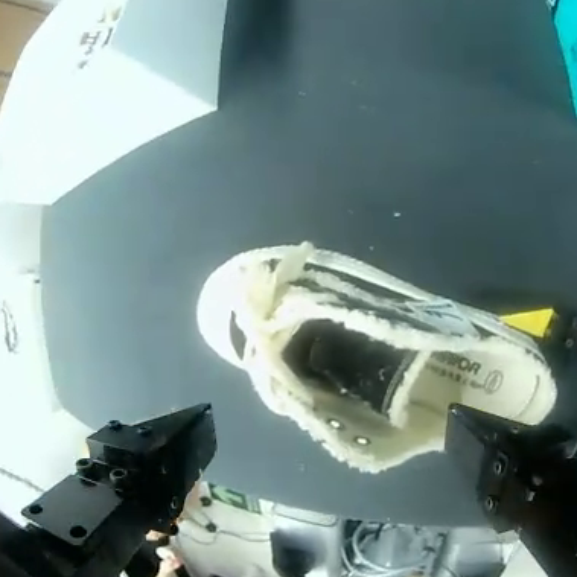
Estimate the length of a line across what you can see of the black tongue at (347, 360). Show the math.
Physical size ≈ 6.3 cm
Edge pixels: (294, 337), (394, 382)
Size in pixels = √((394 − 294)² + (382 − 337)²) = 110 px
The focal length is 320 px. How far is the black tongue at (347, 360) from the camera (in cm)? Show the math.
Depth = focal length × physical size / size in pixels = 320 × 6.3 / 110 = 18.3 cm
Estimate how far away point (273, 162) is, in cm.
24.8
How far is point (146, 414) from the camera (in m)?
0.319
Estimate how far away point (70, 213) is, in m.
0.331
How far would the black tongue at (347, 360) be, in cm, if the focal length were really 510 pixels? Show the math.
Depth = focal length × physical size / size in pixels = 510 × 6.3 / 110 = 29.2 cm
